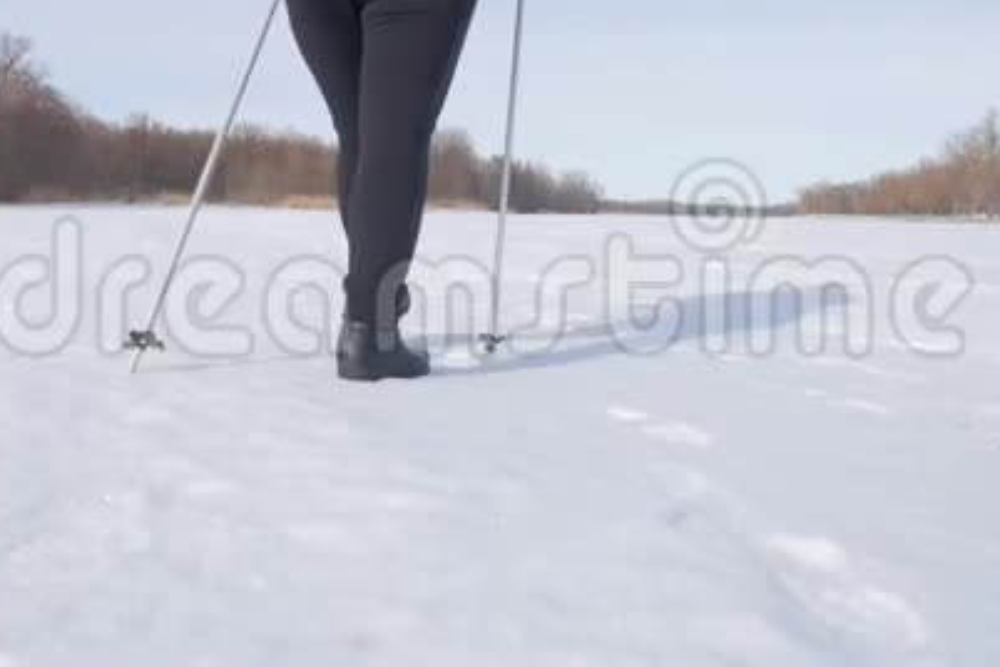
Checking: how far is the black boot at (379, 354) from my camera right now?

I'd say 149.0cm.

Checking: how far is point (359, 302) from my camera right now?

I'd say 149.3cm.

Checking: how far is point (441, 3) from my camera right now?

I'd say 152.6cm.

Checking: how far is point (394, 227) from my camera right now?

I'd say 153.0cm.

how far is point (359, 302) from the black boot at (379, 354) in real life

Roughly 9.9cm in a straight line.

